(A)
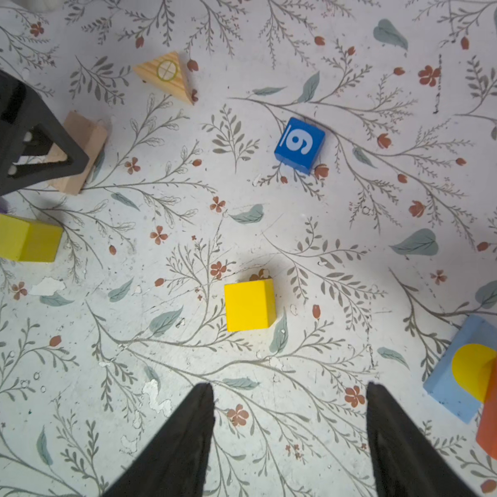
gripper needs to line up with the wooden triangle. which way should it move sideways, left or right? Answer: Left
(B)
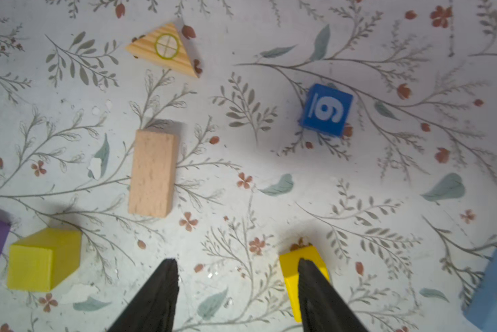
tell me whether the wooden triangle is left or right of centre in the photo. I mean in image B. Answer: Left
